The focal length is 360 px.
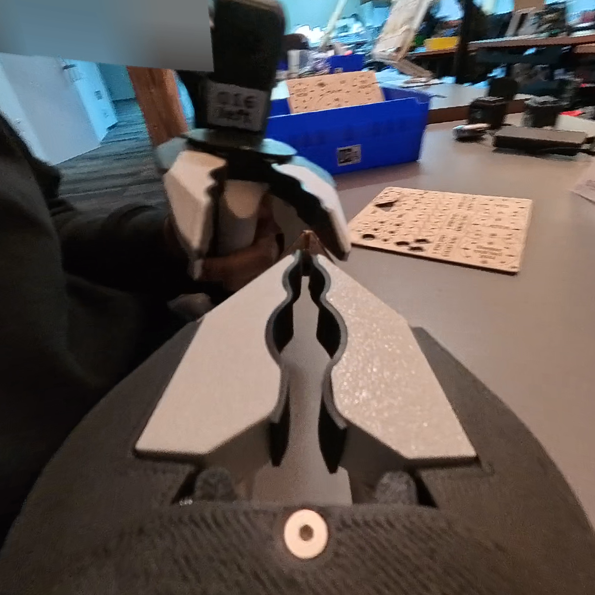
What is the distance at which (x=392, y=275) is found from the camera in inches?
13.32

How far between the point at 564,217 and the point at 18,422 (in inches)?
20.18

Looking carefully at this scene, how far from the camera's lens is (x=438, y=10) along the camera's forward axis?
418.4 centimetres

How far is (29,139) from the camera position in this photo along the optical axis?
373.8 centimetres

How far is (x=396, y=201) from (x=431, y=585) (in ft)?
1.560

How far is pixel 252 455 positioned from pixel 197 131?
23.3cm

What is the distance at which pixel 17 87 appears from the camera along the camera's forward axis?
3.640m

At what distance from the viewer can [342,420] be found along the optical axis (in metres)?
0.071

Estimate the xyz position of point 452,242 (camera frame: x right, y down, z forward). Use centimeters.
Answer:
(16.5, -6.0, 37.2)

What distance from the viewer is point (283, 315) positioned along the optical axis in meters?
0.101

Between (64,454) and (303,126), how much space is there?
0.557 meters

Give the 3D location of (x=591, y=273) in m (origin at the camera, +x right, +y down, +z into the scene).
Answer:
(0.260, -0.022, 0.306)

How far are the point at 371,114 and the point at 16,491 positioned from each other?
586 millimetres

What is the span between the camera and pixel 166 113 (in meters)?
1.807

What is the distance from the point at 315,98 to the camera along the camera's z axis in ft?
2.254

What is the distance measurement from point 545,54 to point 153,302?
289.8 centimetres

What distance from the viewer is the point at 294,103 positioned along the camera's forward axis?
2.235 ft

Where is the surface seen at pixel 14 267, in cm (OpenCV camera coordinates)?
(-16.4, -1.8, 21.3)
